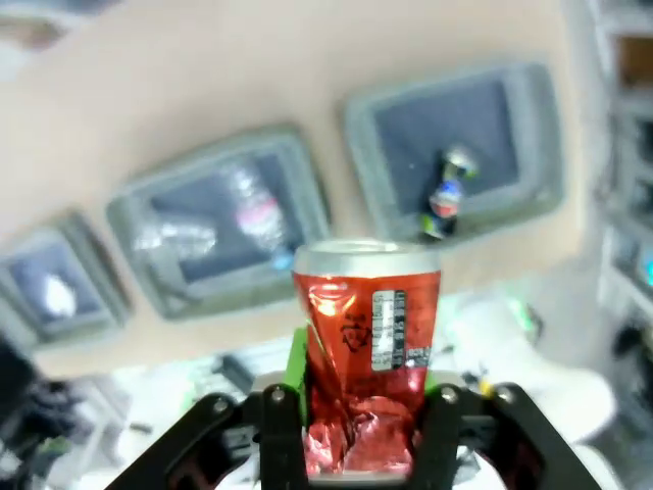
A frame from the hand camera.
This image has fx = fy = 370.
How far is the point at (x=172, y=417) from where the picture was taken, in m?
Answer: 0.774 m.
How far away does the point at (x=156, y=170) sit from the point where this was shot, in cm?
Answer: 50.2 cm.
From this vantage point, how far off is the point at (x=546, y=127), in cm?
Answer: 44.5 cm.
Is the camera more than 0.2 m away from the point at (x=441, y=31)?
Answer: Yes.
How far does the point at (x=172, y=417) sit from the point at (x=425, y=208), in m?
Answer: 0.716 m.
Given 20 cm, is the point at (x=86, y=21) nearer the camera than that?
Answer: No.
